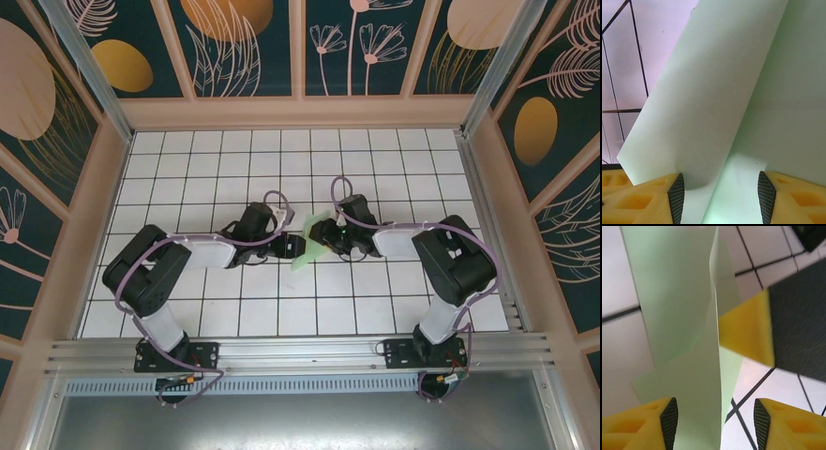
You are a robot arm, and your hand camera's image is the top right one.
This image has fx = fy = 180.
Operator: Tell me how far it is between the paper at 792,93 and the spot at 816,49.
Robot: 0.018 m
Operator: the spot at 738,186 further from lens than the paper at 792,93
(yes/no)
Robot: Yes
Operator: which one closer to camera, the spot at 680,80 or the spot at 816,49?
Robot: The spot at 816,49
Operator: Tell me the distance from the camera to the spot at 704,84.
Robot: 0.090 m
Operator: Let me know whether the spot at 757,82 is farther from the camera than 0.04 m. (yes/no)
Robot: Yes
